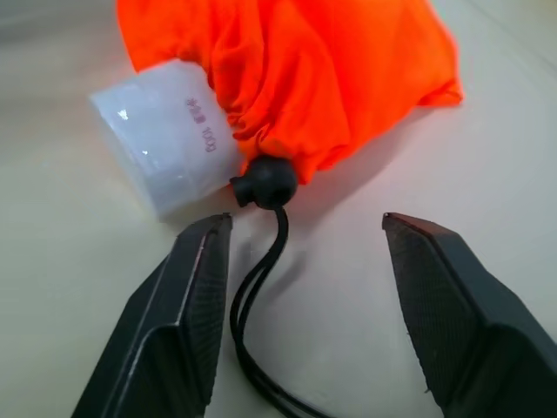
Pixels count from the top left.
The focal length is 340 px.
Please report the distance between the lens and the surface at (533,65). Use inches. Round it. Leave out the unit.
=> 9
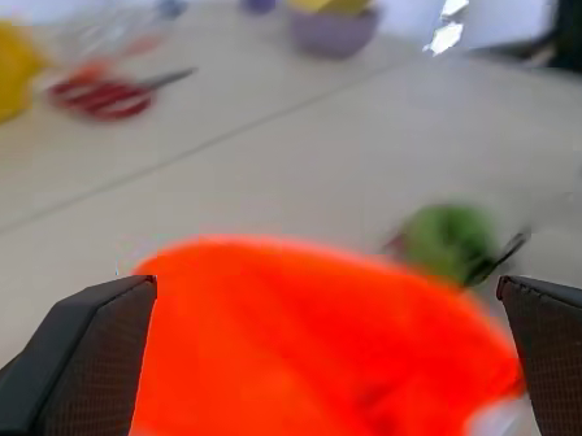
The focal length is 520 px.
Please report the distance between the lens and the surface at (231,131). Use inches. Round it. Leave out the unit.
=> 18
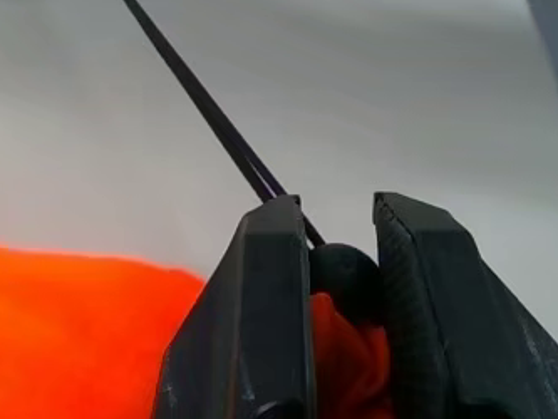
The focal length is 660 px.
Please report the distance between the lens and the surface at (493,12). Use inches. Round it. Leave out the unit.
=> 10
